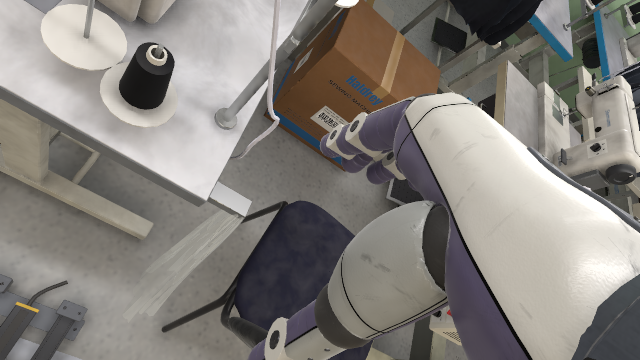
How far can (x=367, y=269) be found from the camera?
10.4cm

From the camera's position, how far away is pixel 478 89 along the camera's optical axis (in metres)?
3.03

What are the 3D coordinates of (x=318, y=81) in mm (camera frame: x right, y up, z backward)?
(-6, 384, -1507)

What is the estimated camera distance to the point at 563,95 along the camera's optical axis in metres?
3.72

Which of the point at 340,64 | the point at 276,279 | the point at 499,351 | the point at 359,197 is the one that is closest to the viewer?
the point at 499,351

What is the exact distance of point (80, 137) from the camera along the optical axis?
0.64m

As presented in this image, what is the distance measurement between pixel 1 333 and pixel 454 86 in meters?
2.58

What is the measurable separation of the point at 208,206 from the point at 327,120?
0.61 meters

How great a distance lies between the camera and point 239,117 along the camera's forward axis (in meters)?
0.79

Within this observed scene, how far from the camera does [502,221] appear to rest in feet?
0.26

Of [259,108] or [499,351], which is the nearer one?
[499,351]

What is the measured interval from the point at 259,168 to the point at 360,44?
0.66 metres

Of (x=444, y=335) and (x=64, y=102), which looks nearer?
(x=64, y=102)

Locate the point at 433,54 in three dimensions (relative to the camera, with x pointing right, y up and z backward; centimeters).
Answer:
(82.4, 91.2, -280.9)

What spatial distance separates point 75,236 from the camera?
1228mm

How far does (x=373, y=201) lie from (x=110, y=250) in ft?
4.02

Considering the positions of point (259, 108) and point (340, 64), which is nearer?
point (340, 64)

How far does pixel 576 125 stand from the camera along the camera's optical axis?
2583mm

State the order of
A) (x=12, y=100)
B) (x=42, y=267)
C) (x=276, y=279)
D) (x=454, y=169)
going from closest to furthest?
(x=454, y=169) < (x=12, y=100) < (x=276, y=279) < (x=42, y=267)

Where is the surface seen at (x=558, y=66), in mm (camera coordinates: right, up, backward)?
(2156, 1026, -3496)

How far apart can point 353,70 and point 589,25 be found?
265.7cm

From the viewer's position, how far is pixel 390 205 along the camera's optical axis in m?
2.08
